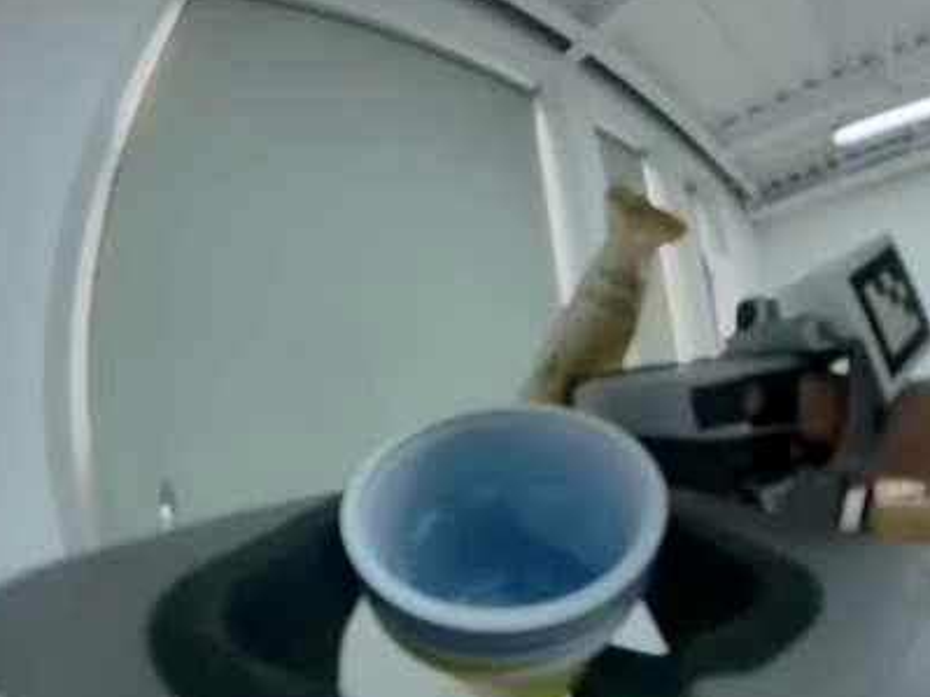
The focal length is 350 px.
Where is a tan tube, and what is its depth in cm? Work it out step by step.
Pixel: (593, 332)
Edge pixels: (574, 294), (636, 321)
Span in pixels = sqrt((636 - 574)**2 + (321 - 294)**2) = 68 px
True span ~ 3.2 cm
Distance = focal length * true span / span in pixels = 350 * 3.2 / 68 = 16.5 cm
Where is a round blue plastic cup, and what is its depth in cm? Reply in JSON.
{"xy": [499, 534], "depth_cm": 8.9}
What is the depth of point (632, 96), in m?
1.884
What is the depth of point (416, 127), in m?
1.148
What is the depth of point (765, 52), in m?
1.471
